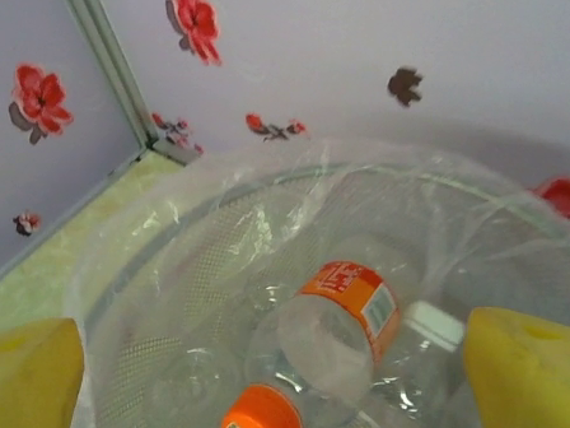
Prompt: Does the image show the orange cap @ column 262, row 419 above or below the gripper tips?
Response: Below.

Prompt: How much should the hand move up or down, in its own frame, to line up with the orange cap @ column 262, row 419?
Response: Down by 111 millimetres.

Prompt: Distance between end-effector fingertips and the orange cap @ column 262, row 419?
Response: 128 millimetres.

